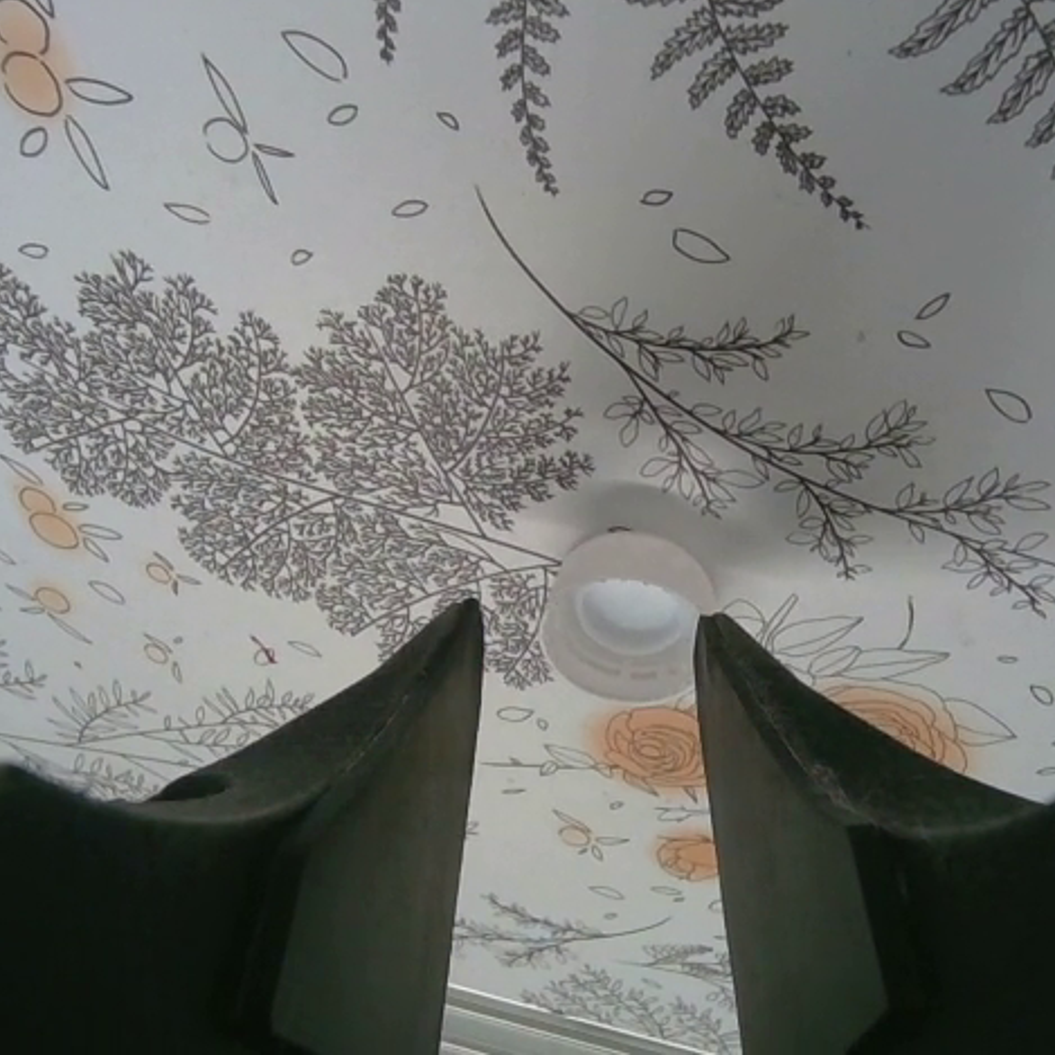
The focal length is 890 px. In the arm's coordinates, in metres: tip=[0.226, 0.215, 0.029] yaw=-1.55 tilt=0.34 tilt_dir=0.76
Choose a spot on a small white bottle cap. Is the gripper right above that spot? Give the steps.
Small white bottle cap: at (630, 594)
Spot straight below the gripper: (608, 570)
Offset right in the picture ≈ 0.004 m
Offset up in the picture ≈ -0.006 m
Picture right, in the arm's axes = (cos(yaw), sin(yaw)) = (cos(-1.55), sin(-1.55)) = (0.021, -1.000)
Picture up, in the arm's axes = (-sin(yaw), cos(yaw)) = (1.000, 0.021)
Move = offset right · picture right + offset up · picture up = 0.004 · (0.021, -1.000) + (-0.006) · (1.000, 0.021) = (-0.006, -0.004) m
Target = tip + move = (0.226, 0.215) + (-0.006, -0.004) = (0.220, 0.211) m
Distance to move = √((-0.006)² + (-0.004)²) = 0.007 m
Lined up (within 0.02 m)? 0.007 < 0.02, so yes
